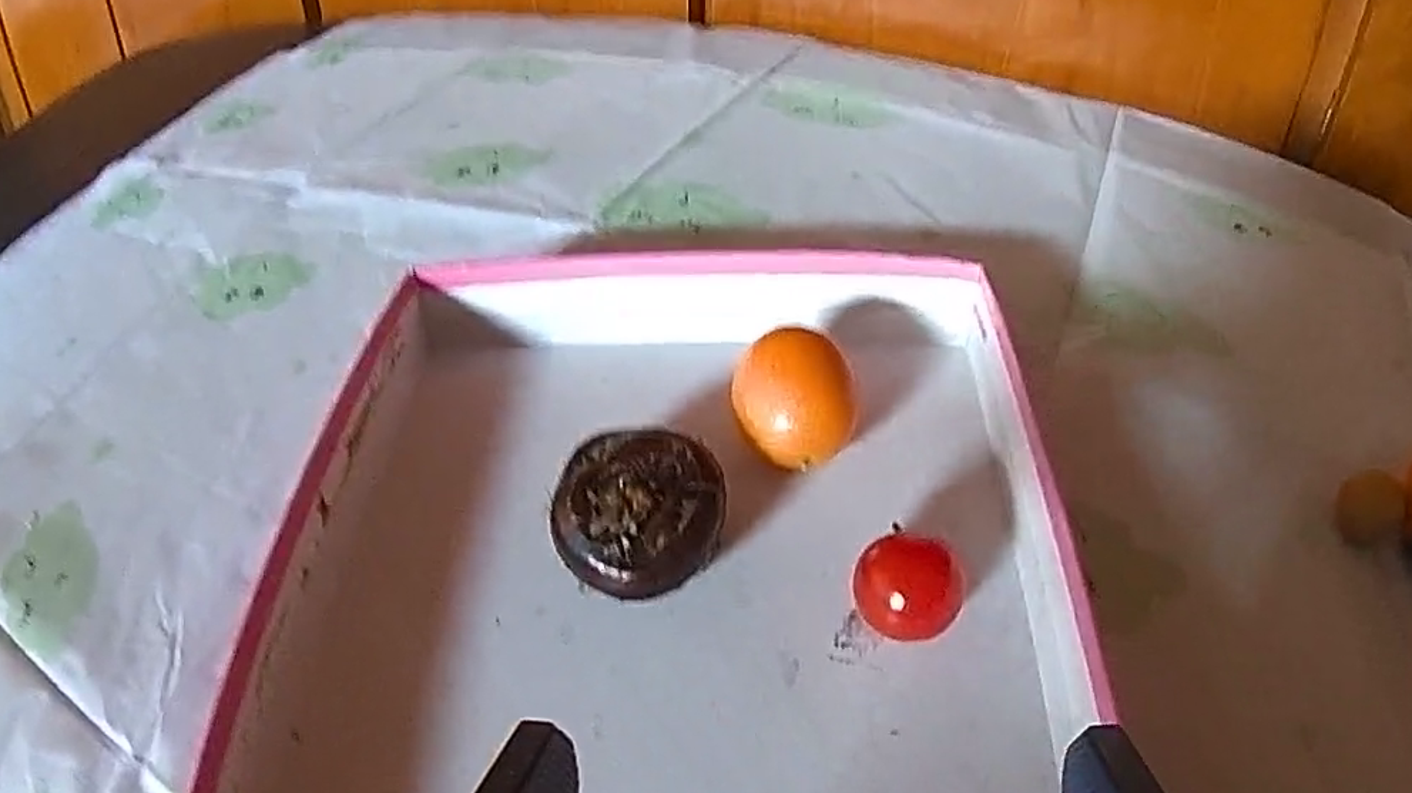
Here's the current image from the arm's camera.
For this image, determine the depth of the dark round fruit @ (637, 514). Give it in mm.
Answer: Approximately 199 mm
How broad is the small red tomato @ (906, 578), in mm?
Answer: Approximately 25 mm
For a two-finger grasp, how wide is the dark round fruit @ (637, 514), in mm?
Answer: Approximately 42 mm
